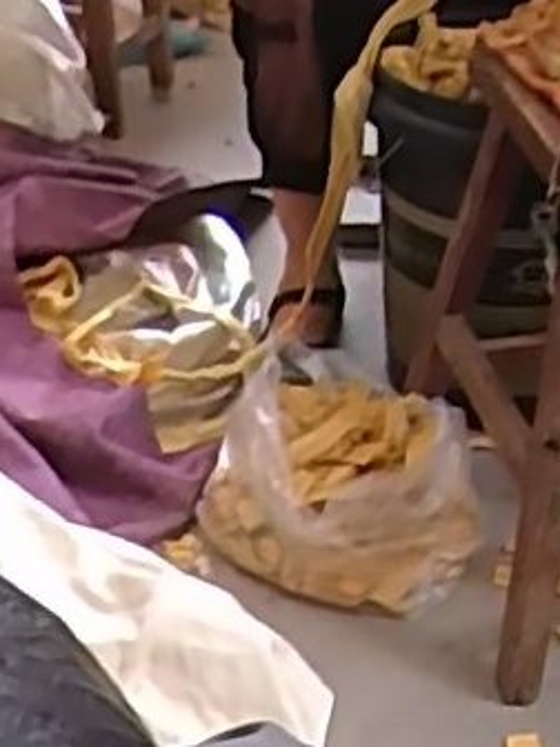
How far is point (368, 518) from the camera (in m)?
1.139
